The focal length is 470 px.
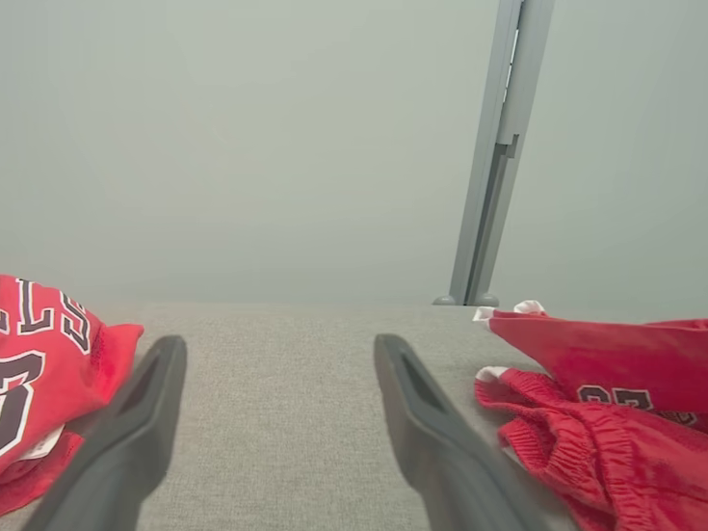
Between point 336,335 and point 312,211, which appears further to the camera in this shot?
point 312,211

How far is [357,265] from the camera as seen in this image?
2.678 feet

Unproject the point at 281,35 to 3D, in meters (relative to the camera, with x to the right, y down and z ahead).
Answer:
(-0.097, -0.314, 0.664)

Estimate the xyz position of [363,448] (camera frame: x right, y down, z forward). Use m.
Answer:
(0.006, 0.108, 0.286)

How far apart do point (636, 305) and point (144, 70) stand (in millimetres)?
852

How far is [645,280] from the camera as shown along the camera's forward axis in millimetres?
894

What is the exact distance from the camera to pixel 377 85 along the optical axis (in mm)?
708

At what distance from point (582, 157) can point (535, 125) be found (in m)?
0.094

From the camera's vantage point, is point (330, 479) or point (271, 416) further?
point (271, 416)

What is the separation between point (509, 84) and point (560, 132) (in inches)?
4.35

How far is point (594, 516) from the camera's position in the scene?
242 millimetres

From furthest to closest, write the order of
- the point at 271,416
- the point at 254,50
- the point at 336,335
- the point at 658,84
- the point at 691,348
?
the point at 658,84, the point at 254,50, the point at 336,335, the point at 271,416, the point at 691,348

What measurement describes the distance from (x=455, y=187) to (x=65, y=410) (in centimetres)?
65.4

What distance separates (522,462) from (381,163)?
21.96 inches

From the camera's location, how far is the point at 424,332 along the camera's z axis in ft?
1.440

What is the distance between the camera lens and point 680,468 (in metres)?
0.238

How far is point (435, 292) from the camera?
33.59 inches

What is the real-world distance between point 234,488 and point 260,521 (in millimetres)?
25

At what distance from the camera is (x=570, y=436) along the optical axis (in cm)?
24.8

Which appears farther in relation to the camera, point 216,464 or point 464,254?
point 464,254

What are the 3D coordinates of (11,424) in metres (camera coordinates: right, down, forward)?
(-0.176, 0.083, 0.226)

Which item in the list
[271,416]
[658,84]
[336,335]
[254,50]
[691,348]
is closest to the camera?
[691,348]

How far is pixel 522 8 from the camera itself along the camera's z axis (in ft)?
2.317
